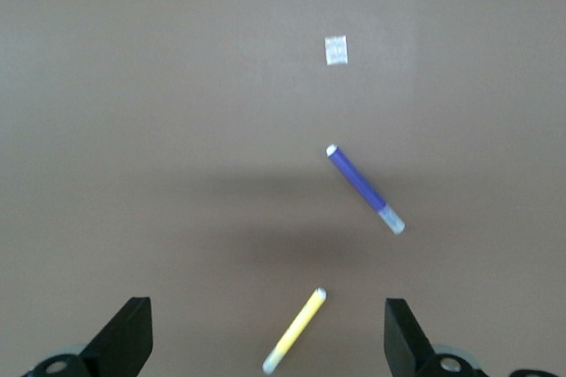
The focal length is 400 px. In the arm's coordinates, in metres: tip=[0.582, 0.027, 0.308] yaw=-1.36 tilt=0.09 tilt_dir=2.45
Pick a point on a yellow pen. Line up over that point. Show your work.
Yellow pen: at (295, 331)
Where the gripper would land: (304, 171)
Gap right in the image ≈ -0.015 m
Gap up in the image ≈ -0.204 m
Image right, in the arm's axes = (cos(yaw), sin(yaw)) = (cos(-1.36), sin(-1.36)) = (0.209, -0.978)
Image up, in the arm's axes = (-sin(yaw), cos(yaw)) = (0.978, 0.209)
Move = gap right * image right + gap up * image up = -0.015 * (0.209, -0.978) + (-0.204) * (0.978, 0.209) = (-0.203, -0.028) m
Goal = tip + move = (0.582, 0.027) + (-0.203, -0.028) = (0.379, -0.001) m
Distance to move = sqrt((-0.203)^2 + (-0.028)^2) = 0.205 m
Lined up before the move (within 0.02 m)? 0.205 >= 0.02, so no
